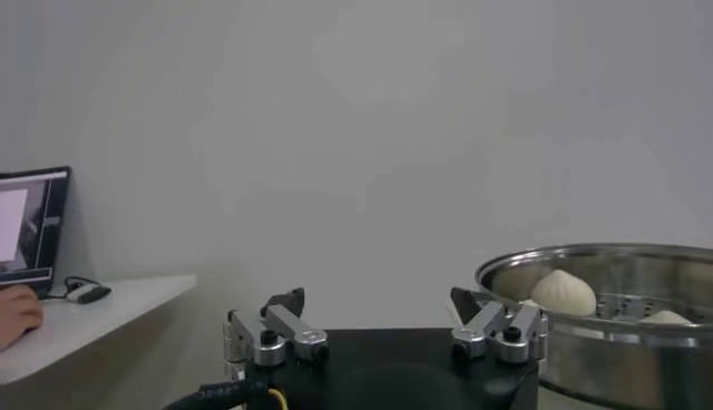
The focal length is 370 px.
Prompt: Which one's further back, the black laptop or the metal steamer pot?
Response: The black laptop.

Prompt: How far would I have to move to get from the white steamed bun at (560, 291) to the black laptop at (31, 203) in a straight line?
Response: Close to 90 cm.

